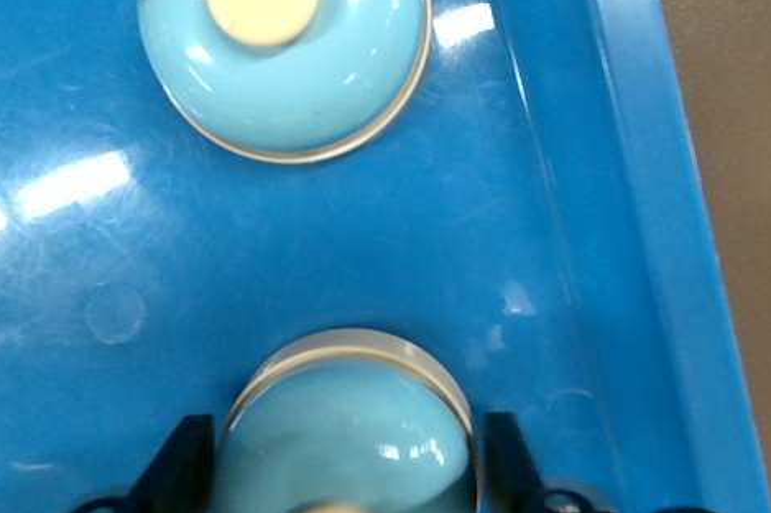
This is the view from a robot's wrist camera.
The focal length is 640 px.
lateral gap from the gripper to the tray at x=81, y=273 ... 6.6 centimetres to the left
wrist image vertical delta from the gripper's centerline to the tray at x=81, y=273 ... 4.4 centimetres up
